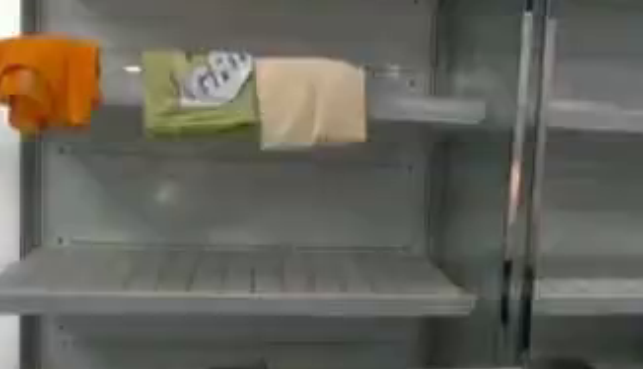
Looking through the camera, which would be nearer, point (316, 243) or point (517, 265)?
point (517, 265)

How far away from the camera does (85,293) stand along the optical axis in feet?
3.867

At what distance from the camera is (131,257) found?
1.428 m

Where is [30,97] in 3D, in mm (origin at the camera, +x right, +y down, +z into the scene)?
(-467, -138, 1113)

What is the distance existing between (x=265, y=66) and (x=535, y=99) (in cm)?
47.0

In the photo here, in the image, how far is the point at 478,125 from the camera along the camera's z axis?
126.1cm

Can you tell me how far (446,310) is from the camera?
1.237m

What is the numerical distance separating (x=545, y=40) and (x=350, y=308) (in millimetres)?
584

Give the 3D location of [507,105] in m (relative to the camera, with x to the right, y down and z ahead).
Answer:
(0.330, -0.139, 1.141)

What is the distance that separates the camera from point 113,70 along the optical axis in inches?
47.23

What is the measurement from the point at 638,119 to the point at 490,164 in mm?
322

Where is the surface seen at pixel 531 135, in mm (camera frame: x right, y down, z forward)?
(361, -84, 1102)

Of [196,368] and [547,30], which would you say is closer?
[547,30]

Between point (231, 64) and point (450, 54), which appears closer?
point (231, 64)

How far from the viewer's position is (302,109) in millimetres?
1174

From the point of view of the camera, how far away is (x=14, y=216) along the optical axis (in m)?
1.516

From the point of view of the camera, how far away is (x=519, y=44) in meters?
1.093

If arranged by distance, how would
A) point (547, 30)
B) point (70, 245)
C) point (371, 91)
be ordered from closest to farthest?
point (547, 30)
point (371, 91)
point (70, 245)

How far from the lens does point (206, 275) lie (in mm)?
1310

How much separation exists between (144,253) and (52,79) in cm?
47.3

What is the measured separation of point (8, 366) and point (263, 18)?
96.7 centimetres

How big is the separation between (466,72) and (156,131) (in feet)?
2.201

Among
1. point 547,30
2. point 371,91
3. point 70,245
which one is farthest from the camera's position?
point 70,245
